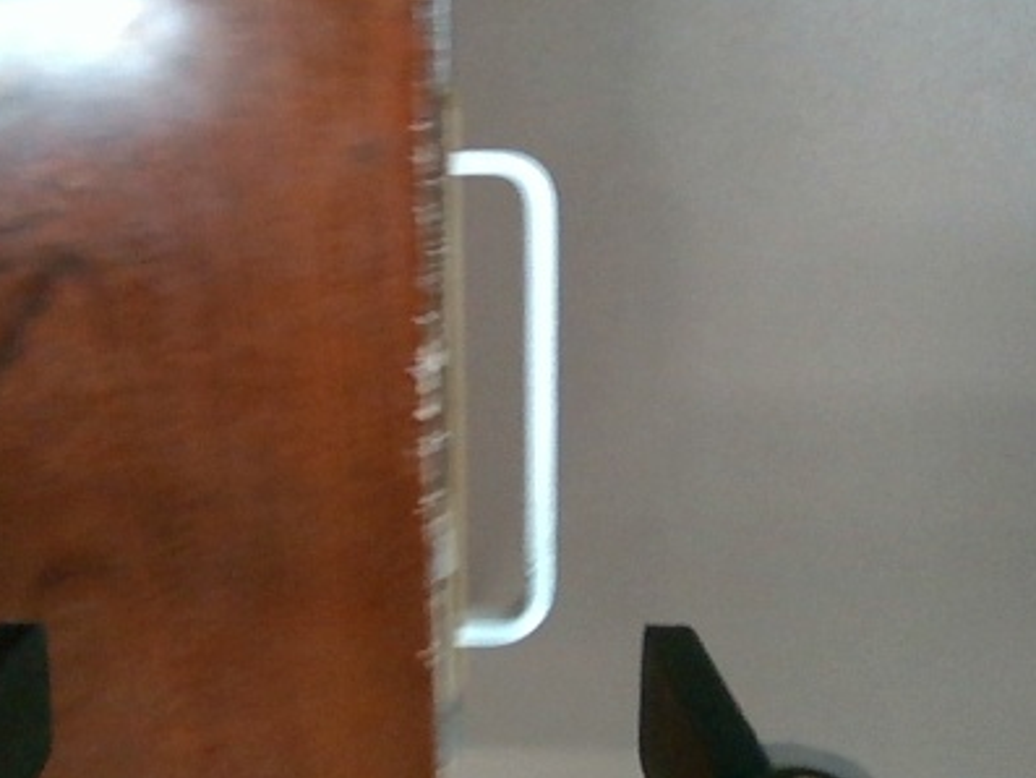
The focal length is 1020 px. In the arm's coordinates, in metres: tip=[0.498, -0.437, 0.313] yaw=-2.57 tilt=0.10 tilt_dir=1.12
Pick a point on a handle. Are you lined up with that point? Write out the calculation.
Handle: pixel (484, 630)
Spot straight below the gripper: (406, 463)
Offset right in the picture ~ 0.019 m
Offset up in the picture ~ -0.156 m
Picture right, in the arm's axes = (cos(yaw), sin(yaw)) = (cos(-2.57), sin(-2.57)) = (-0.841, -0.541)
Picture up, in the arm's axes = (-sin(yaw), cos(yaw)) = (0.541, -0.841)
Move = offset right * picture right + offset up * picture up = 0.019 * (-0.841, -0.541) + (-0.156) * (0.541, -0.841) = (-0.100, 0.121) m
Goal = tip + move = (0.498, -0.437) + (-0.100, 0.121) = (0.398, -0.316) m
Length of the move = sqrt((-0.100)**2 + 0.121**2) = 0.157 m
Lined up (within 0.02 m)? 0.157 >= 0.02, so no
